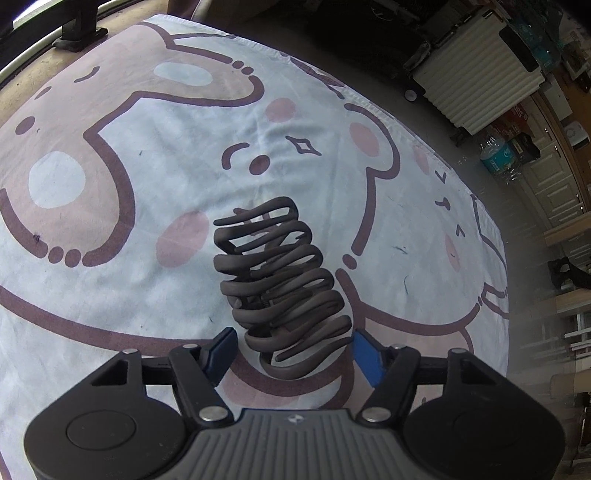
quick q: the point at (477,333) under 10 cm from the cam? (Y/N)
N.
Report the depth difference of the cartoon-bear cloth seen at (111,192) with respect to the point at (460,394).
9.7 cm.
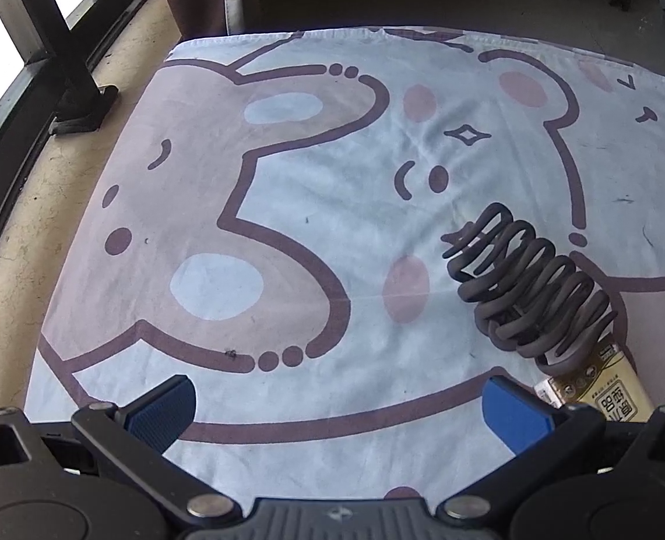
quick q: the cartoon-print cloth seen at (317,180) under 60 cm from the cam? (Y/N)
Y.
Report the depth difference of the point at (59,65) with respect to the yellow tissue pack seen at (611,392).
19.0 cm.
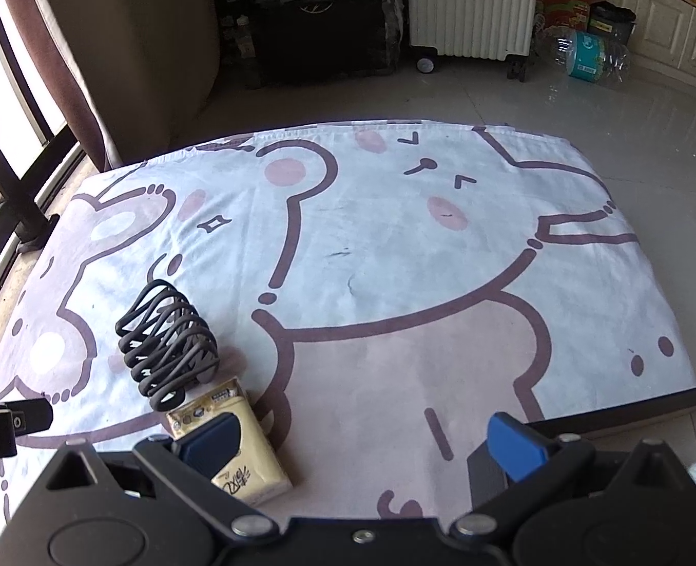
quick q: the clip seen at (167,341) under 50 cm from the cam? (Y/N)
Y.
Report the depth difference of the white radiator seen at (473,11) with respect to the cloth seen at (411,253).
49.7 cm.
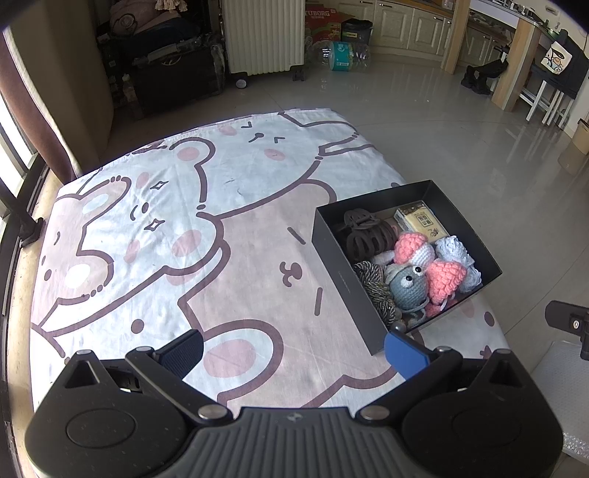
quick q: the black box seen at (341,272) under 20 cm from the cam? (Y/N)
N.
Report the depth difference of the point at (87,112) with respect to the printed bedsheet seen at (184,257).
23.2 cm.
